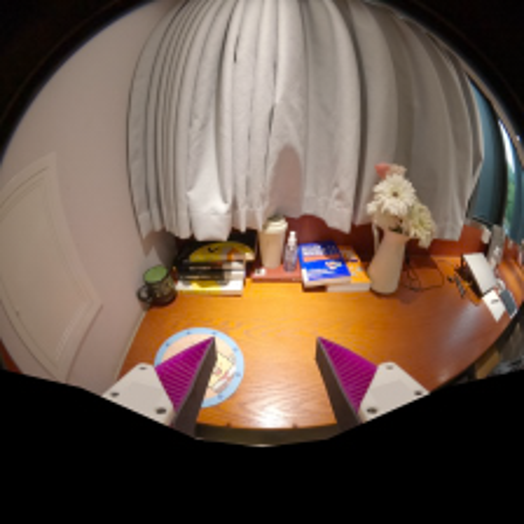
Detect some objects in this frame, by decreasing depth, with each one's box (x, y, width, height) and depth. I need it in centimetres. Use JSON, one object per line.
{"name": "blue book", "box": [297, 241, 54, 47], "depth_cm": 63.5}
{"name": "black book", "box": [173, 260, 73, 11], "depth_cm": 62.5}
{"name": "yellow book", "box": [175, 281, 68, 14], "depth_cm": 60.9}
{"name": "clear spray bottle", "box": [283, 232, 14, 39], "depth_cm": 60.3}
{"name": "black cable", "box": [400, 257, 44, 35], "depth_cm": 59.9}
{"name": "beige tumbler", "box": [260, 215, 28, 54], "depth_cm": 59.7}
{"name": "yellow book", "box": [325, 246, 45, 46], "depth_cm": 58.7}
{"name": "white flower vase", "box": [367, 229, 42, 66], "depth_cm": 55.0}
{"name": "dark green mug", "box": [136, 264, 39, 42], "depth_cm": 52.2}
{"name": "white flower", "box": [367, 204, 33, 28], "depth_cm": 46.3}
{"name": "round blue placemat", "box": [154, 328, 89, 79], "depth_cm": 43.5}
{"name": "white flower", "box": [405, 201, 30, 47], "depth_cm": 40.3}
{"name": "white flower", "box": [372, 173, 44, 45], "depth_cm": 40.0}

